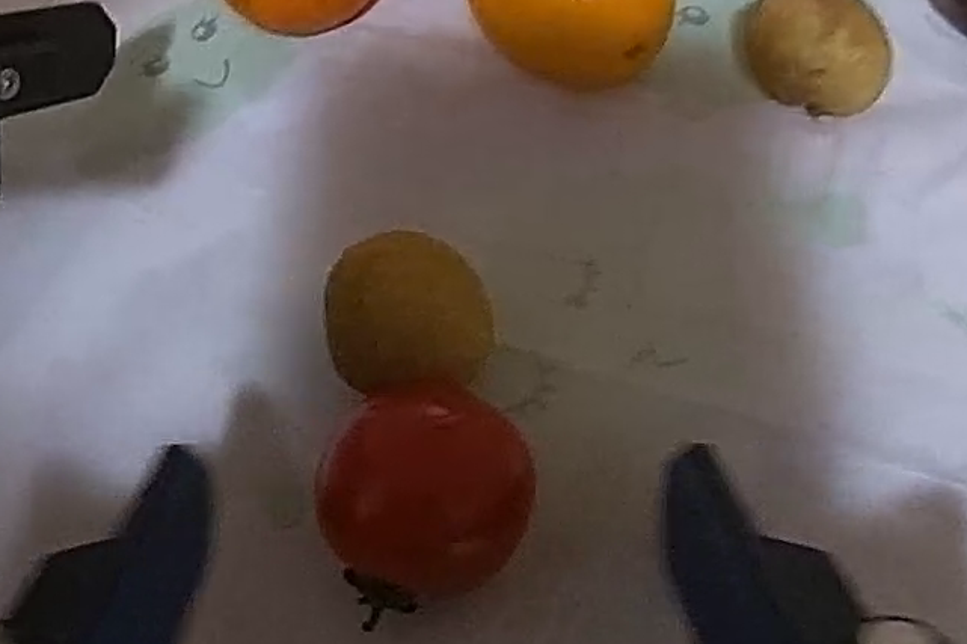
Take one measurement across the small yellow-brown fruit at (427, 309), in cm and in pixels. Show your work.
Real size ≈ 2.4 cm
Endpoints: (325, 318), (491, 304)
Apparent size = √((491 - 325)² + (318 - 304)²) = 167 px
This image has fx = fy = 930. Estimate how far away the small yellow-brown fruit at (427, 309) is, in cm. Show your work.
Depth = focal length · real size / apparent size = 930 · 2.4 / 167 = 13.4 cm
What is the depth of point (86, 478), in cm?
14.3
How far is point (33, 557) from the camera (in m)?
0.13
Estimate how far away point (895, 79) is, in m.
0.17
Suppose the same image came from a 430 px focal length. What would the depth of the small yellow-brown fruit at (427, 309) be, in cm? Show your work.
Depth = focal length · real size / apparent size = 430 · 2.4 / 167 = 6.2 cm
